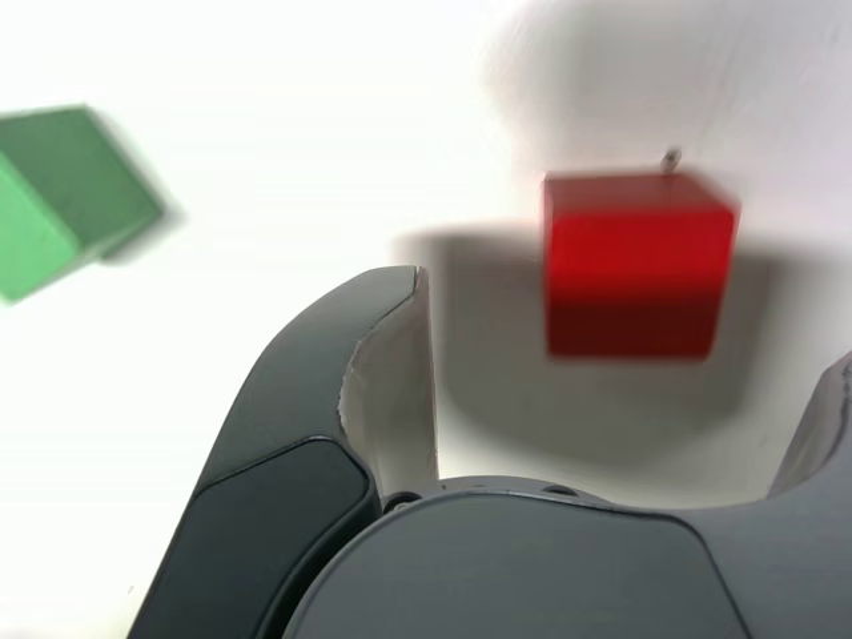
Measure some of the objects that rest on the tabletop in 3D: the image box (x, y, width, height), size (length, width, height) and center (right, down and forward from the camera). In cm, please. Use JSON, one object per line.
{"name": "red cube", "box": [544, 173, 194, 186], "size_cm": [4.1, 3.8, 4.0], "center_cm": [5.2, -1.7, 14.0]}

